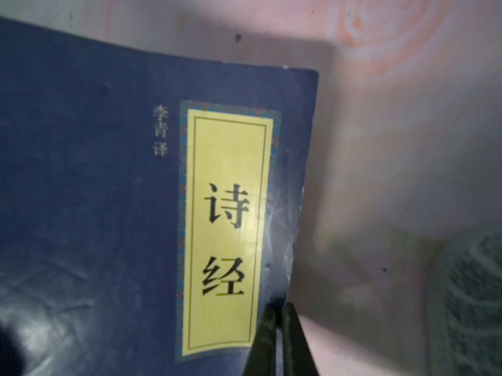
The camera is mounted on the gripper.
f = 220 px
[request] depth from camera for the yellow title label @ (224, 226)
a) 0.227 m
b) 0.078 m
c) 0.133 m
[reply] b)
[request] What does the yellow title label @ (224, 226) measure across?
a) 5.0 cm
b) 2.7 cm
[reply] b)
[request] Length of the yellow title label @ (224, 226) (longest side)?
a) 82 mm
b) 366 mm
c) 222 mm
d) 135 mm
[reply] a)
